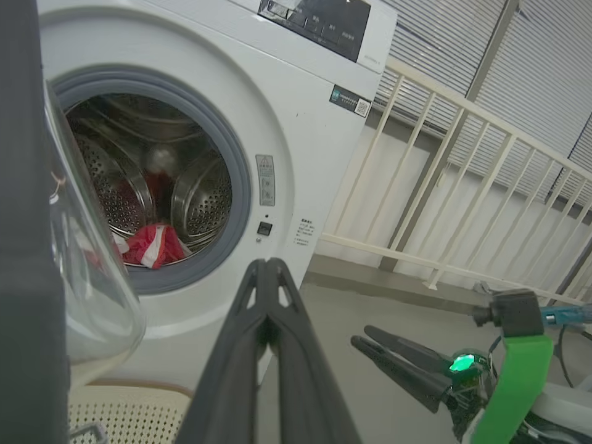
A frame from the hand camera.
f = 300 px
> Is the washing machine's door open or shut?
The washing machine's door is open.
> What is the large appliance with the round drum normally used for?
Washing clothes.
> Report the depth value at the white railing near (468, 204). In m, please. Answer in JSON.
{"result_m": 1.58}
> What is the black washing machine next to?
The washing machine is white, and it's beside a railing.
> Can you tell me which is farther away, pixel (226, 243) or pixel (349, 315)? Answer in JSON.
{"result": "pixel (349, 315)"}
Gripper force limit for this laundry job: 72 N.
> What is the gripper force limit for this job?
The gripper force limit is 72 N.
